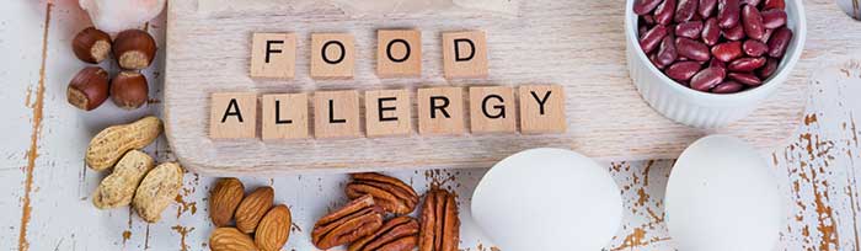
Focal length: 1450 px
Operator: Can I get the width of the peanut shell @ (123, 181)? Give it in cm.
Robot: about 1.2 centimetres
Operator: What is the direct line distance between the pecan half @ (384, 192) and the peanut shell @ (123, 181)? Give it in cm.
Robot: about 10.9 centimetres
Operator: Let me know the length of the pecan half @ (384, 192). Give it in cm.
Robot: about 3.0 centimetres
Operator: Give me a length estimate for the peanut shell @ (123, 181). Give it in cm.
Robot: about 3.0 centimetres
